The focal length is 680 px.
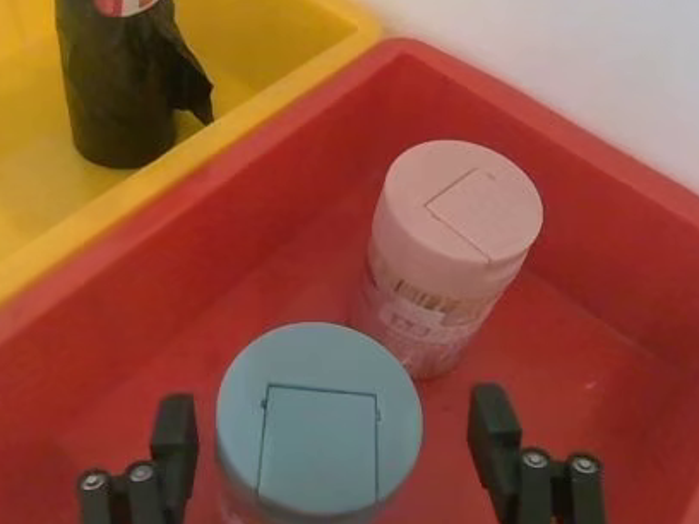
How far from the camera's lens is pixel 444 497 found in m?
0.236

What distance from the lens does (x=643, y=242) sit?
0.257 m

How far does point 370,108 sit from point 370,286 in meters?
0.082

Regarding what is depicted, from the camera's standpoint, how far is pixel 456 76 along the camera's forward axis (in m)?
0.268

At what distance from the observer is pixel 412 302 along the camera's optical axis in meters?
0.217

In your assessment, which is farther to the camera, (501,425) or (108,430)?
(108,430)

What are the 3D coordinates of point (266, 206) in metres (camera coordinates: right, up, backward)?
(-0.031, 0.021, -0.249)

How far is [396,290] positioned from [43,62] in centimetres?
22.7

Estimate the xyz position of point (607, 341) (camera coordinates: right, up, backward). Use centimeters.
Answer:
(10.5, -3.3, -28.2)

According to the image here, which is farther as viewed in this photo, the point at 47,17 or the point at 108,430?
the point at 47,17

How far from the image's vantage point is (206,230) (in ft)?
0.730

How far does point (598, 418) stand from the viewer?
0.261 m

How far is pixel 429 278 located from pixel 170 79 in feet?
0.454

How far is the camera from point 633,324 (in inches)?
10.94

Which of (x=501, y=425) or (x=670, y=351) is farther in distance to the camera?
(x=670, y=351)

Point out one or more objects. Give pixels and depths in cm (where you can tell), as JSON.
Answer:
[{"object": "blue-lidded jar", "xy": [317, 446], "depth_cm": 15.3}, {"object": "red band", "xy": [117, 9]}, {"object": "pink-lidded jar", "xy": [451, 245], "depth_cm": 19.9}]

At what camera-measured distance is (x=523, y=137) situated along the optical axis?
0.861ft

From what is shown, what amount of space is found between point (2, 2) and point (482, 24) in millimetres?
220
